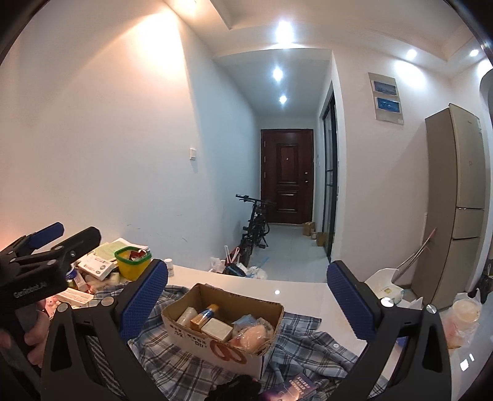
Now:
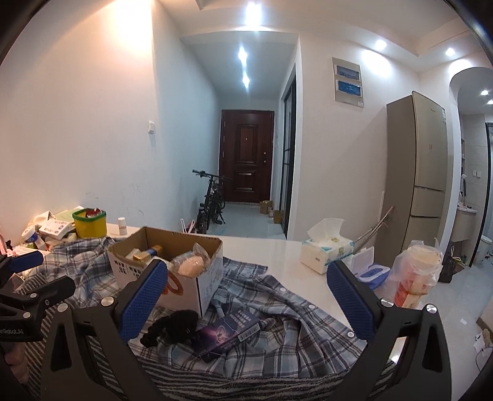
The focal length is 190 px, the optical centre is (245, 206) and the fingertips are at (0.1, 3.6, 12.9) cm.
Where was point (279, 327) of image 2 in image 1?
[331, 387]
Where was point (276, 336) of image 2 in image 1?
[328, 395]
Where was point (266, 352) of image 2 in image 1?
out of view
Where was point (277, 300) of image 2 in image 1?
[331, 360]
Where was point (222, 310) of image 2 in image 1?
[281, 372]
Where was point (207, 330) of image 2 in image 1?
[268, 395]
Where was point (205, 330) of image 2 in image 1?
[266, 395]
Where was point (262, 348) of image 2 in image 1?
out of view
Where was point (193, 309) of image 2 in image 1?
[253, 375]
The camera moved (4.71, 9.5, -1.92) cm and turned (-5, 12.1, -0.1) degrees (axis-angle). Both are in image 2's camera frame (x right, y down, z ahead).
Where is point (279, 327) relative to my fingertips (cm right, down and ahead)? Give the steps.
Match in image 1: (331, 387)
Lens distortion: too large to triangulate
Depth by eye: about 24.6 cm
Right of the camera: about 5.2 cm
Down from the camera: about 18.7 cm
Offset = (right, down, depth) - fingertips = (5.2, 18.7, 24.6) - (0.1, 3.6, 12.9) = (5.1, 15.1, 11.7) cm
Between the fingers? no
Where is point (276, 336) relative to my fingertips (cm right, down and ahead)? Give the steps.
Match in image 1: (328, 395)
Lens distortion: too large to triangulate
Depth by eye: about 22.7 cm
Right of the camera: about 4.5 cm
Down from the camera: about 18.9 cm
Offset = (right, down, depth) - fingertips = (4.5, 18.9, 22.7) - (0.1, 3.6, 12.9) = (4.4, 15.3, 9.8) cm
Between the fingers? no
